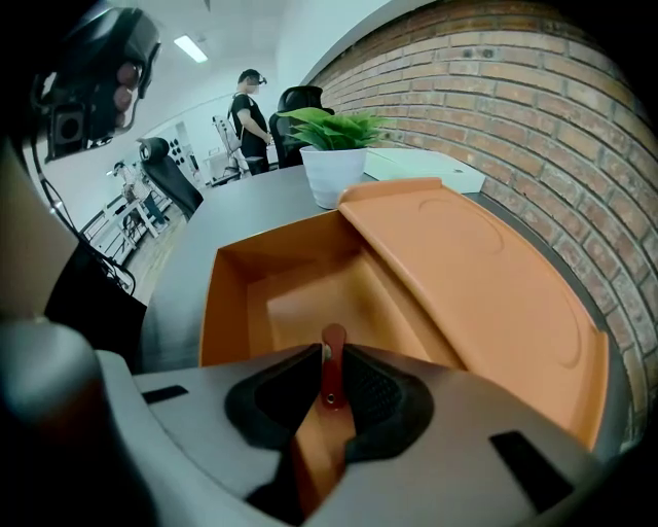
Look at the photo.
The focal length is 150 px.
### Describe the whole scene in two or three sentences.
A gripper holds a small reddish item above an orange box on a dark grey table, with the matching lid resting on the box's right side. Behind it are a leafy green plant in a white pot and a curved-looking brick wall. In the background, a person in dark clothes and a cap stands near office chairs in a bright white room.

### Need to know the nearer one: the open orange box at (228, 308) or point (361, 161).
the open orange box at (228, 308)

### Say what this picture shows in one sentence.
A wrist or hand-held gripper camera view of the jaws holding a small red object over an open orange box on a grey table, with its lid leaning across one side.

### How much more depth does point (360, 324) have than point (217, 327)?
about 42 millimeters

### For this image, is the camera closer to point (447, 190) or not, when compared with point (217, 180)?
yes

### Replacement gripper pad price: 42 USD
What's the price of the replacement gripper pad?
42 USD

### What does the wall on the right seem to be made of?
Brick

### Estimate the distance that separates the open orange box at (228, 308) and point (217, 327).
about 26 millimeters

